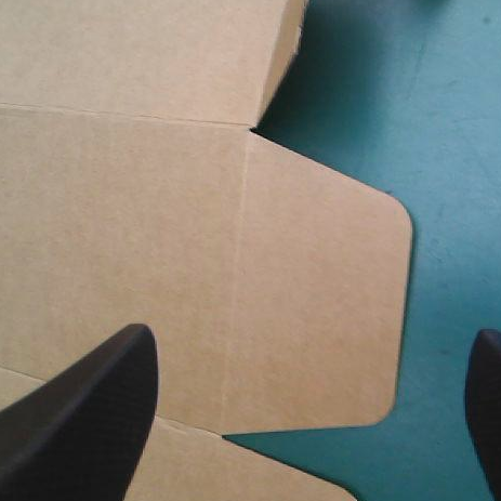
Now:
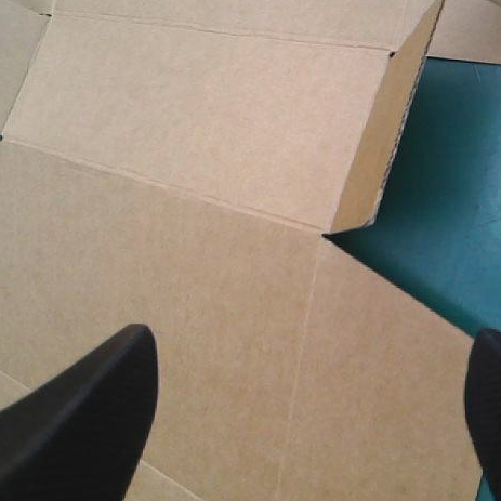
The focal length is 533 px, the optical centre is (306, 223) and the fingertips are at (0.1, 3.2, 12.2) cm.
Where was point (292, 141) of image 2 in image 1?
[214, 60]
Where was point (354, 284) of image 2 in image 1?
[282, 166]
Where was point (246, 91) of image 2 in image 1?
[166, 26]
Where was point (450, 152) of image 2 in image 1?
[348, 55]
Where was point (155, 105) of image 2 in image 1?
[78, 48]
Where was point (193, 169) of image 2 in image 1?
[121, 96]
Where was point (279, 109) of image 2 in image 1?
[199, 37]
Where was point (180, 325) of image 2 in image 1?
[118, 243]
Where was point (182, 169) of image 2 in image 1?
[110, 97]
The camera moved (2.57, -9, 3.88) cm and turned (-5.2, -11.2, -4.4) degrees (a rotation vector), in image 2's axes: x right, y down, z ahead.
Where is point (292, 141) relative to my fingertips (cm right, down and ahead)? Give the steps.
Same point in image 1: (214, 60)
Lens distortion: small
Corrected for the turn = (214, 60) rotated by (5.2, 11.2, 4.4) degrees = (333, 5)
Shift in y = 5 − 141 = -136 px
Pixels from centre = 5 − 223 = -218 px
Depth = (focal length × move down − pixels from centre × move ahead) / shift = (533 × (-9) − (-218) × 3.88) / (-136) = (-4797 − (-845.84)) / (-136) = -3951.16 / (-136) = 29.1 cm
Right of the camera = (x − centre x) × depth / focal length = (292 − 306) × 29.1 / 533 = -0.8 cm
Down from the camera = (y − centre y) × depth / focal length = (141 − 223) × 29.1 / 533 = -4.5 cm
Offset = (right, down, depth) − fingertips = (-0.8, -4.5, 29.1) − (0.1, 3.2, 12.2) = (-0.9, -7.7, 16.9) cm
Is that point where the fingertips would close? no
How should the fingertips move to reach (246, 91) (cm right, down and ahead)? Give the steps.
Same point in image 1: (166, 26)
Lens distortion: small
Corrected for the turn = (166, 26) rotated by (5.2, 11.2, 4.4) degrees = (287, -31)
Shift in y = -31 − 91 = -122 px
Pixels from centre = -31 − 223 = -254 px
Depth = (focal length × move down − pixels from centre × move ahead) / shift = (533 × (-9) − (-254) × 3.88) / (-122) = (-4797 − (-985.52)) / (-122) = -3811.48 / (-122) = 31.2 cm
Right of the camera = (x − centre x) × depth / focal length = (246 − 306) × 31.2 / 533 = -3.5 cm
Down from the camera = (y − centre y) × depth / focal length = (91 − 223) × 31.2 / 533 = -7.7 cm
Offset = (right, down, depth) − fingertips = (-3.5, -7.7, 31.2) − (0.1, 3.2, 12.2) = (-3.6, -10.9, 19.0) cm
Is that point where the fingertips would close? no
